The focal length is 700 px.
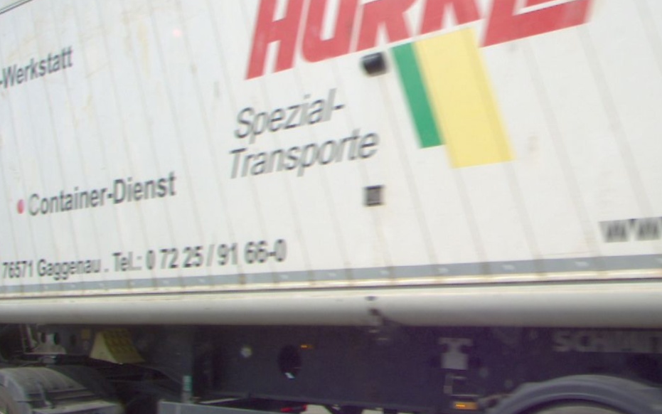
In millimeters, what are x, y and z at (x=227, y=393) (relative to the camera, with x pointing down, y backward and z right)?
(1313, -5208, -748)

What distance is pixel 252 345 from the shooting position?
4544 millimetres

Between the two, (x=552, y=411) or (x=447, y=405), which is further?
(x=447, y=405)

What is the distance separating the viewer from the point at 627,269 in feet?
7.69

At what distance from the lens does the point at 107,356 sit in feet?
20.2

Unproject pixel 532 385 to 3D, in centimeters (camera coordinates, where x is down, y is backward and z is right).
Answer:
(77, -301, 91)

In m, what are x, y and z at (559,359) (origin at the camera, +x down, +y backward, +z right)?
(0.65, -3.00, 1.03)

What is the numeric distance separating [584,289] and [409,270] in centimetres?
79

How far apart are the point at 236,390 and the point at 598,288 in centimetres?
325

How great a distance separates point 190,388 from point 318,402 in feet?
8.37

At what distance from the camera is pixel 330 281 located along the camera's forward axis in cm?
344

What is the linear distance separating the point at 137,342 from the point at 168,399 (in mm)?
1073

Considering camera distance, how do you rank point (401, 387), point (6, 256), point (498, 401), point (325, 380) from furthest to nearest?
point (6, 256), point (325, 380), point (401, 387), point (498, 401)

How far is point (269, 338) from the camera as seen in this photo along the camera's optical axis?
14.6 feet

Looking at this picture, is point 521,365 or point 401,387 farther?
point 401,387

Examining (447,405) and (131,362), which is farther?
(131,362)

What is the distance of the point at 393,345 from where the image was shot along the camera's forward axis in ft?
11.9

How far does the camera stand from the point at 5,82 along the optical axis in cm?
580

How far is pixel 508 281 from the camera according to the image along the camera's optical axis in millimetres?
2894

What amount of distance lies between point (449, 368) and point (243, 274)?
1.17 m

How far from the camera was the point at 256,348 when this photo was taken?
4.59m

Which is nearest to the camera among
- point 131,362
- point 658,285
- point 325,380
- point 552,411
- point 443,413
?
point 658,285

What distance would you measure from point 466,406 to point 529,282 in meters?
0.82
